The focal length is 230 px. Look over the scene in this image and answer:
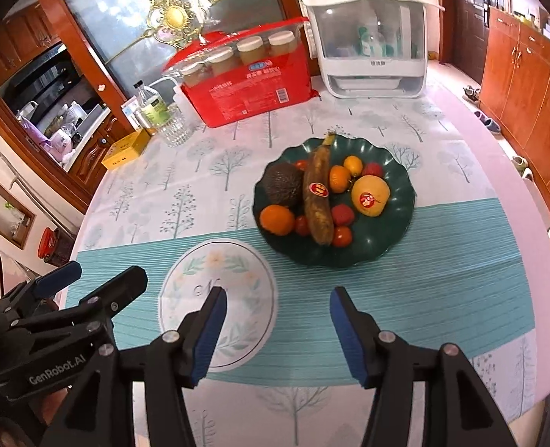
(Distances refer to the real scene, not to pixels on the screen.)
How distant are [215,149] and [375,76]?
40.8cm

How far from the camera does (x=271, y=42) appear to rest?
1.239 ft

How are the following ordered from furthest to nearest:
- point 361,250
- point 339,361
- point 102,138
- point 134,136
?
point 102,138
point 134,136
point 361,250
point 339,361

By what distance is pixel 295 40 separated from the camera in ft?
1.236

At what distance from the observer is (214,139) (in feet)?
1.739

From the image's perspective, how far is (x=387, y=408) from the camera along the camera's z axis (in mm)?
42

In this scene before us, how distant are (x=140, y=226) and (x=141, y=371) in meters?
0.461

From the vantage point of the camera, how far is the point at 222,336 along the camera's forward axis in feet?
0.932

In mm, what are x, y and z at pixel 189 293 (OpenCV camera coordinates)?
(-133, 108, 332)

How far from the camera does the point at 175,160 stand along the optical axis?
535mm

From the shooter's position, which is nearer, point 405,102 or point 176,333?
point 176,333

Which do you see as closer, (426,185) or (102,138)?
(426,185)

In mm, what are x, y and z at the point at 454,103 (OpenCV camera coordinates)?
(454, -312, 397)

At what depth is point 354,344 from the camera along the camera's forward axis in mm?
77

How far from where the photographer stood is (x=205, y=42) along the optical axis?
37.3 centimetres

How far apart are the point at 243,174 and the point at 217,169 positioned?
7.1 cm

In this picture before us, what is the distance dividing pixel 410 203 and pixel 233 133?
1.367 feet

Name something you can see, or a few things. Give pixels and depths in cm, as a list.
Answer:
- desk (466, 273): 22.9 cm
- orange (276, 218): 30.1 cm
- browned banana (317, 197): 29.7 cm
- stickered yellow fruit (370, 195): 27.6 cm
- dark avocado (283, 184): 32.1 cm
- dark green scalloped plate (390, 243): 26.1 cm
